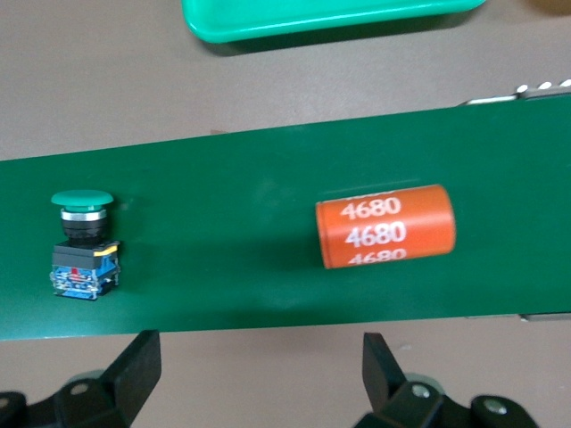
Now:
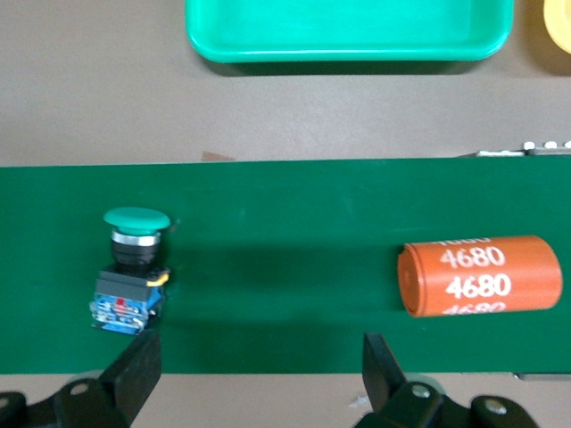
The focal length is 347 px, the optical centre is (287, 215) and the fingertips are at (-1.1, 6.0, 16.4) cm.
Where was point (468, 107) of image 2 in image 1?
[464, 59]
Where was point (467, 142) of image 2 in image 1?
[465, 94]
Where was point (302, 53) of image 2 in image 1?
[293, 24]
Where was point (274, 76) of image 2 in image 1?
[271, 50]
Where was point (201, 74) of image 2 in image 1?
[202, 57]
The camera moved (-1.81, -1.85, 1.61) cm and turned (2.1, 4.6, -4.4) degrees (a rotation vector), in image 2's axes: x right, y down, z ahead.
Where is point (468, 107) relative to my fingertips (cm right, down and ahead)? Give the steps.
Same point in image 1: (464, 59)
Lens distortion: small
Without the rotation = (464, 59) rotated by (-2.1, -4.6, 4.4) degrees = (438, 92)
Shift in x = 438 − 468 = -30 px
Pixels from centre = 438 − 287 = 151 px
Depth = (focal length × move right − pixels from centre × move ahead) ÷ shift = (347 × (-1.81) − 151 × 1.61) ÷ (-30) = (-628.07 − 243.11) ÷ (-30) = -871.18 ÷ (-30) = 29.0 cm
Right of the camera ≈ 15.3 cm
Down from the camera ≈ -9.2 cm
Offset = (right, down, depth) − fingertips = (15.3, -9.2, 29.0) − (-1.1, 6.0, 16.4) = (16.4, -15.2, 12.6) cm
Between the fingers? no
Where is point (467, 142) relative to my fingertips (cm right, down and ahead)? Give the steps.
Same point in image 1: (465, 94)
Lens distortion: small
Without the rotation = (465, 94) rotated by (-2.1, -4.6, 4.4) degrees = (437, 125)
Shift in x = 437 − 467 = -30 px
Pixels from centre = 437 − 287 = 150 px
Depth = (focal length × move right − pixels from centre × move ahead) ÷ shift = (347 × (-1.81) − 150 × 1.61) ÷ (-30) = (-628.07 − 241.5) ÷ (-30) = -869.57 ÷ (-30) = 29.0 cm
Right of the camera ≈ 15.2 cm
Down from the camera ≈ -6.2 cm
Offset = (right, down, depth) − fingertips = (15.2, -6.2, 29.0) − (-1.1, 6.0, 16.4) = (16.3, -12.2, 12.6) cm
Between the fingers? no
